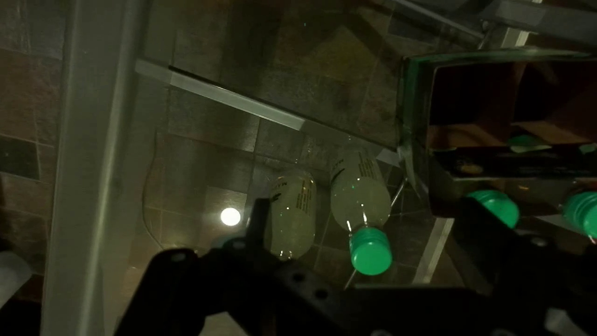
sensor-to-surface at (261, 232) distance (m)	0.126
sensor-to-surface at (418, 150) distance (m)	0.261
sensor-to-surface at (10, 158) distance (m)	1.292
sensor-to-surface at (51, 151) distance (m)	1.269
